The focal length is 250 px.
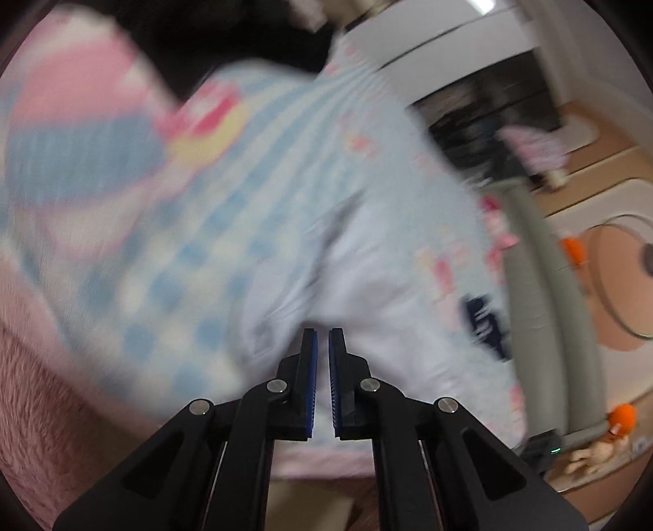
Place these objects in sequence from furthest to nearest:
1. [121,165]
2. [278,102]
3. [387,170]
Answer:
[387,170] > [278,102] > [121,165]

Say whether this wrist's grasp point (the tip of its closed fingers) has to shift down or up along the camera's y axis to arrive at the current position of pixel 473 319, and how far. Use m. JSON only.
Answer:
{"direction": "down", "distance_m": 0.079}

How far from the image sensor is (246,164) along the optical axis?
15.8 centimetres

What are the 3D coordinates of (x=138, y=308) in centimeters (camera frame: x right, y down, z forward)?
(-7.5, 1.6, 8.3)

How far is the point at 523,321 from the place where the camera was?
76.7cm

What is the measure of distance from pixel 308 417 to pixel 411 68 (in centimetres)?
215.9

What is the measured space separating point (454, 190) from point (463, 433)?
1197 mm

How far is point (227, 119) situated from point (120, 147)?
0.102 meters

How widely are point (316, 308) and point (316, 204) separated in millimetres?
96

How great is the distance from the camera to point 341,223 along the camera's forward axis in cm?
23.3

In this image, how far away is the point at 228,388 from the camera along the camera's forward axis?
107 mm

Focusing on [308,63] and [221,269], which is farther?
[308,63]

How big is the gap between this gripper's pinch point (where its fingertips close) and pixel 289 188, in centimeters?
11.6

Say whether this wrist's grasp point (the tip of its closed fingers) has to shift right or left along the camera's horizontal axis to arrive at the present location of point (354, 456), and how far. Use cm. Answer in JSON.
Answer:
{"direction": "right", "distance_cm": 3.2}

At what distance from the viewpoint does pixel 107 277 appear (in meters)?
0.068

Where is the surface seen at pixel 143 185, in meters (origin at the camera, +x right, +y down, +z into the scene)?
(-0.073, -0.035, 0.080)

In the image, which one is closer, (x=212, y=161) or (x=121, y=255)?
(x=121, y=255)

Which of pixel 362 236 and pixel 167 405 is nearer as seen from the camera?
pixel 167 405

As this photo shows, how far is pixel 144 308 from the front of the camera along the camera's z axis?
0.086 m

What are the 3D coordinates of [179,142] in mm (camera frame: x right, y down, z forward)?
(-70, -63, 99)

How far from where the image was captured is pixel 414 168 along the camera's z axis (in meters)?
0.672

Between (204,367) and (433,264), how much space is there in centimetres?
45.6

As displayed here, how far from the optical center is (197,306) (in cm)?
10.6

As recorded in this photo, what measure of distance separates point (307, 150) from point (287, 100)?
66 mm

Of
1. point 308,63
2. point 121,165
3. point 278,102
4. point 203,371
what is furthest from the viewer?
point 308,63

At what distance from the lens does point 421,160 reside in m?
0.826

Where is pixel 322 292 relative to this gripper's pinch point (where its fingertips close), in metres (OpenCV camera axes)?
(0.002, -0.019, 0.045)
